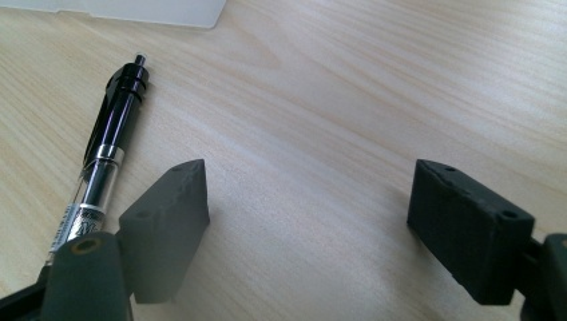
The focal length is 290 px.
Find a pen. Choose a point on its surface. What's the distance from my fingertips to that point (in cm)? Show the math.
Where the fingertips would meet: pixel (306, 177), depth ≈ 11.2 cm
Pen: pixel (83, 217), depth ≈ 9.7 cm
Forward = object depth - fingertip depth = 9.7 - 11.2 = -1.5 cm
Right of the fingertips ≈ -7.6 cm
Down from the fingertips ≈ 1.3 cm
Straight-line distance = sqrt(forward^2 + right^2 + down^2) = sqrt((-1.5)^2 + (-7.6)^2 + 1.3^2) = 7.9 cm
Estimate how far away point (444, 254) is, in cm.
7.5
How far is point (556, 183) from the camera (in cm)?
11.1
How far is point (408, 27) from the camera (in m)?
0.158
